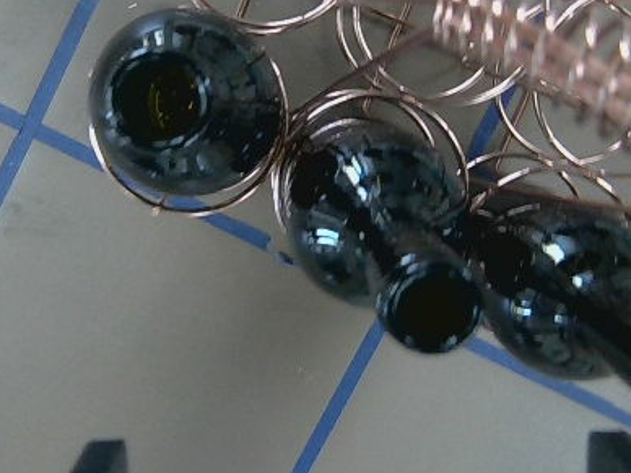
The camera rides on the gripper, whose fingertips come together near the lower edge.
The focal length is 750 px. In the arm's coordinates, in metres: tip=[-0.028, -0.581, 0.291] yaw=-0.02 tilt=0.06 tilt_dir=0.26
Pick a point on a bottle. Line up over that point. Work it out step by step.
Bottle: pixel (186, 101)
Where the gripper would land: (290, 236)
Gap right in the image: about -0.044 m
Gap up in the image: about 0.078 m
Image right, in the arm's axes = (cos(yaw), sin(yaw)) = (cos(-0.02), sin(-0.02)) = (1.000, -0.020)
Image up, in the arm's axes = (-sin(yaw), cos(yaw)) = (0.020, 1.000)
Move = gap right * image right + gap up * image up = -0.044 * (1.000, -0.020) + 0.078 * (0.020, 1.000) = (-0.042, 0.079) m
Goal = tip + move = (-0.028, -0.581) + (-0.042, 0.079) = (-0.070, -0.502) m
Length of the move = sqrt((-0.042)^2 + 0.079^2) = 0.089 m
Lined up before moving (within 0.02 m)? 0.089 >= 0.02, so no
